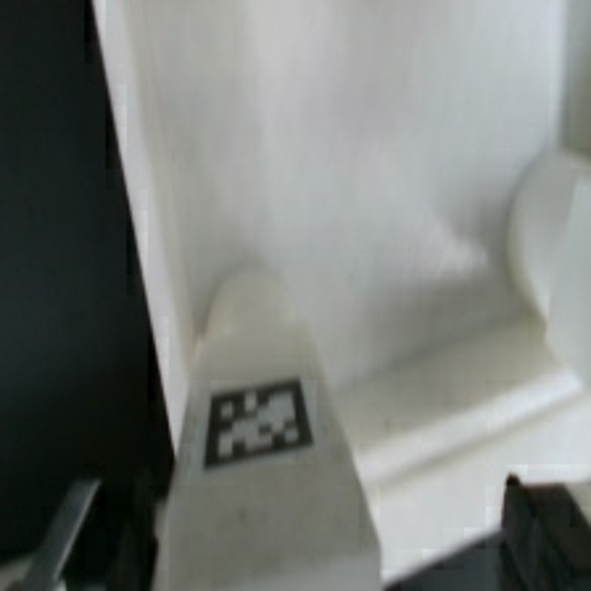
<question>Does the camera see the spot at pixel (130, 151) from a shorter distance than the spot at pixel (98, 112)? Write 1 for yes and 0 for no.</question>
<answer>1</answer>
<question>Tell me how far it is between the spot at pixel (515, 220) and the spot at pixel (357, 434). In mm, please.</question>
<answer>~76 millimetres</answer>
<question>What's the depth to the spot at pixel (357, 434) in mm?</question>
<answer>~144 millimetres</answer>
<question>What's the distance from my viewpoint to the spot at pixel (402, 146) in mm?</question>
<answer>~146 millimetres</answer>
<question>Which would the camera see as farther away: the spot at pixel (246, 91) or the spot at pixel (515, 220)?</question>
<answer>The spot at pixel (515, 220)</answer>
